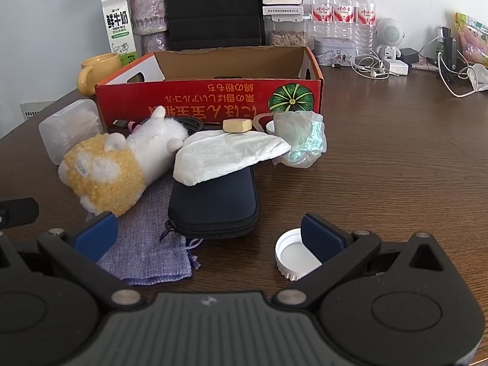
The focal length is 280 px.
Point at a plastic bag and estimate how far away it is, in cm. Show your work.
Location: (301, 128)
Endpoints: (299, 167), (300, 111)
Size in the image = √((300 − 299)² + (167 − 111)²) = 56 px
Physical size ≈ 5.7 cm
Depth = focal length × physical size / size in the image = 280 × 5.7 / 56 = 28.5 cm
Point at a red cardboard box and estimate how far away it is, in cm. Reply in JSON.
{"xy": [212, 85], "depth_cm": 35.9}
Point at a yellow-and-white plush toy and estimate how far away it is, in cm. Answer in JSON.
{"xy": [109, 171], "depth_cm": 18.5}
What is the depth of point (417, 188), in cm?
23.9
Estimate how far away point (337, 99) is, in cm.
45.4
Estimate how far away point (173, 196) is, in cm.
22.3
